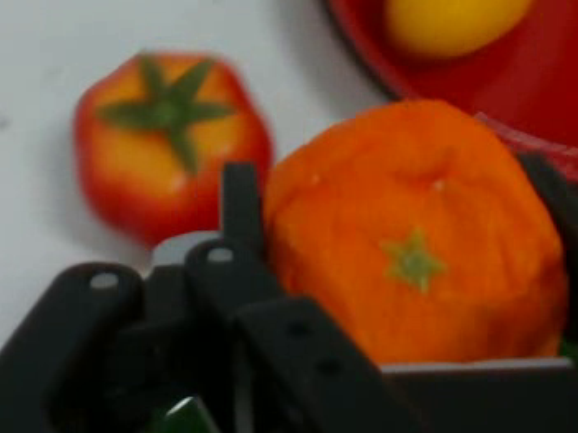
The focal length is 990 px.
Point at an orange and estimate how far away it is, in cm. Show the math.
Location: (417, 231)
Edges: (269, 242), (553, 224)
Size in the image = sqrt((553 - 269)**2 + (242 - 224)**2) = 285 px
Physical size ~ 4.6 cm
Depth = focal length * physical size / size in the image = 990 * 4.6 / 285 = 16.0 cm
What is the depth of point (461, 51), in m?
0.391
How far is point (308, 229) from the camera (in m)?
0.162
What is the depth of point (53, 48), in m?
0.421
